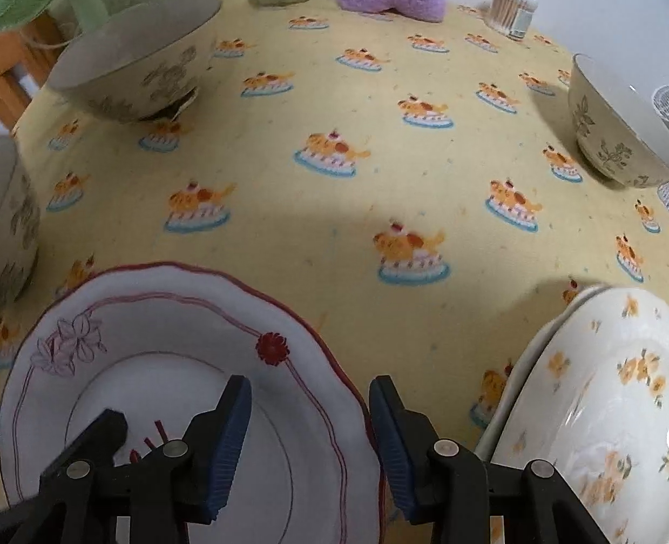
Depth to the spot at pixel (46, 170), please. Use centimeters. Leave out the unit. 18.2
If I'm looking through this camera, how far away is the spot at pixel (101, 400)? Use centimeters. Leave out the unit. 11.2
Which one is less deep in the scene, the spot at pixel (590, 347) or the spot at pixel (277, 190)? spot at pixel (590, 347)
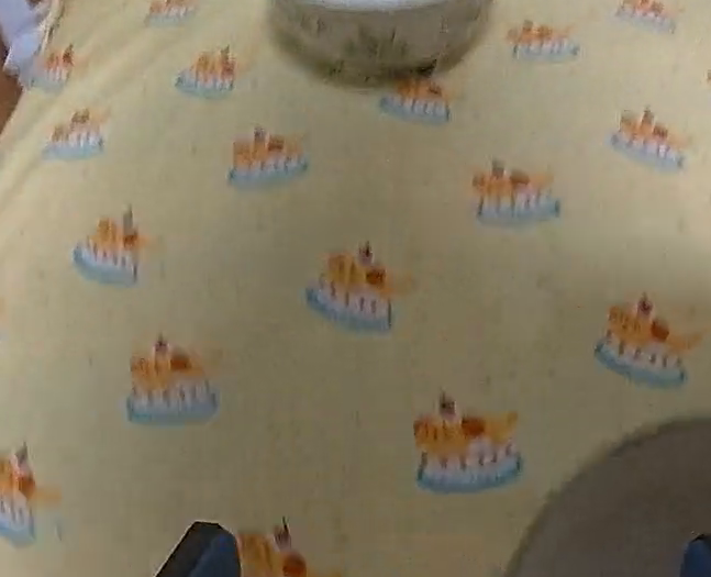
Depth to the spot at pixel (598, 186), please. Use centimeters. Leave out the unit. 28.9
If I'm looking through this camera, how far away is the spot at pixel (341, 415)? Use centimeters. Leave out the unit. 24.2
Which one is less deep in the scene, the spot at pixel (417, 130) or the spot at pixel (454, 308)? spot at pixel (454, 308)
